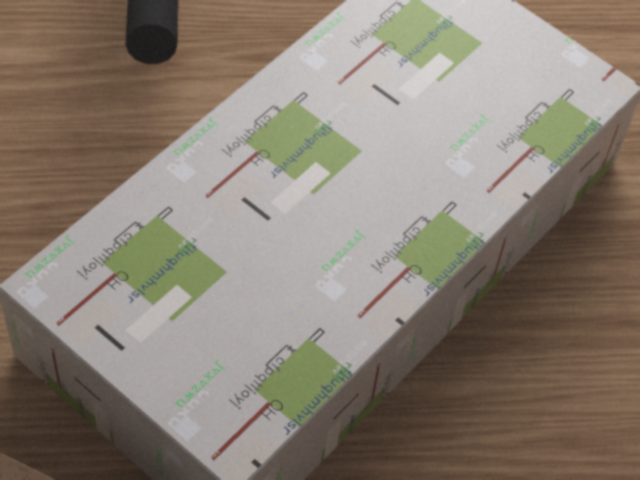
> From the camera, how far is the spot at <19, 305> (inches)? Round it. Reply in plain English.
Estimated at 22 in.
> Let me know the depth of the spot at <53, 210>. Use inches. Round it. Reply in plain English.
I'd estimate 26 in.
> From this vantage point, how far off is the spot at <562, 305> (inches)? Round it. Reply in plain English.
Roughly 25 in from the viewpoint.
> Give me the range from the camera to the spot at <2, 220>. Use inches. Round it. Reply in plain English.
The spot at <2, 220> sits about 26 in away.
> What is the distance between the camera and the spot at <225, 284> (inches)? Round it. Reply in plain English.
The spot at <225, 284> sits about 22 in away.
